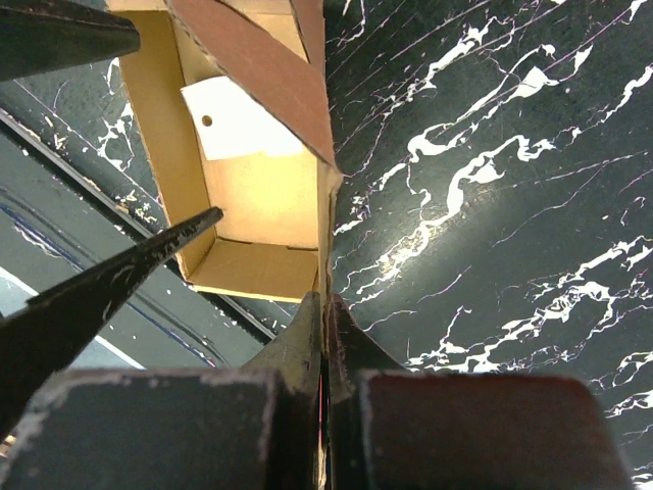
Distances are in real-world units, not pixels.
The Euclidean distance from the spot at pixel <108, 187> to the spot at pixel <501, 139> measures 299 millimetres.
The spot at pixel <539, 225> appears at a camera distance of 292 millimetres.
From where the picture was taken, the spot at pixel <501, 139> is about 266 millimetres away.
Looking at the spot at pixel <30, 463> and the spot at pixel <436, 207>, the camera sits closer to the spot at pixel <30, 463>.
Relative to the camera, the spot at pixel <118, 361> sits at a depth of 404 millimetres.
